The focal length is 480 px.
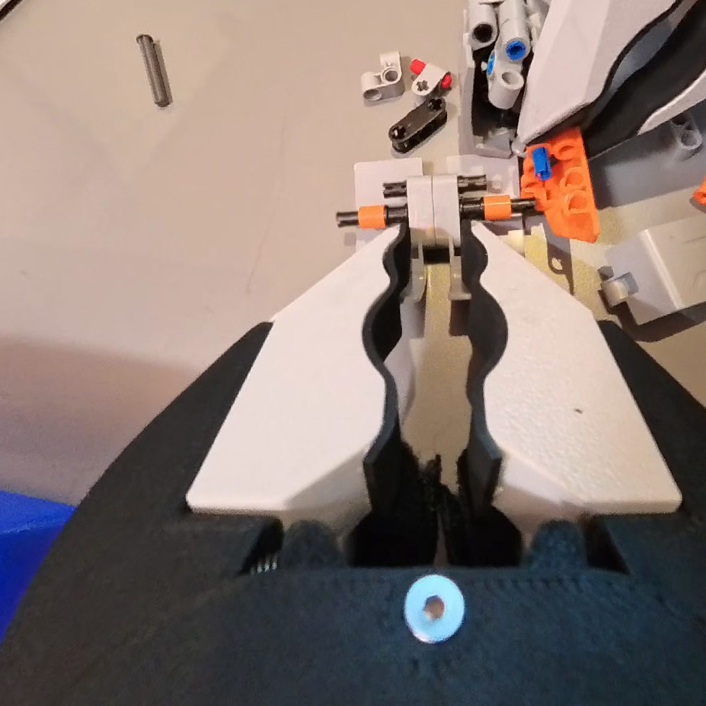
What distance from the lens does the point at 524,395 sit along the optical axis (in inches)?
3.00

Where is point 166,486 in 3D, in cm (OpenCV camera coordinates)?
(-2.4, 1.7, 7.4)

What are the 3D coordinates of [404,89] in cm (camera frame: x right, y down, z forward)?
(2.0, -9.8, 16.3)

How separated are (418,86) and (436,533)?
14.6 centimetres

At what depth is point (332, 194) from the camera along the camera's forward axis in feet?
0.545

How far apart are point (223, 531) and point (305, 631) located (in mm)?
19

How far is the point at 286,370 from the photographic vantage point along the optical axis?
8.8cm

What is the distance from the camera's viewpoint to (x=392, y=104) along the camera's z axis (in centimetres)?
16.3

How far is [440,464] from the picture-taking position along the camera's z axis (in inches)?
5.84

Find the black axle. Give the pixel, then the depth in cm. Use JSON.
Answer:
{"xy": [522, 204], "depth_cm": 13.2}

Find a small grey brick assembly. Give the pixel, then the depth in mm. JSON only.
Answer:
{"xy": [433, 210], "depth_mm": 140}

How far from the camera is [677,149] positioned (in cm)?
12.8

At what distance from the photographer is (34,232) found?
0.197 meters

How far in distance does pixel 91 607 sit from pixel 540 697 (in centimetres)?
4.9

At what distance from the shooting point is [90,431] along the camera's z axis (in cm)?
18.1

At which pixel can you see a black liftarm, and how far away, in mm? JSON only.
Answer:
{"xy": [418, 127], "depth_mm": 152}

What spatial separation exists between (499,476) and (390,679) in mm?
30
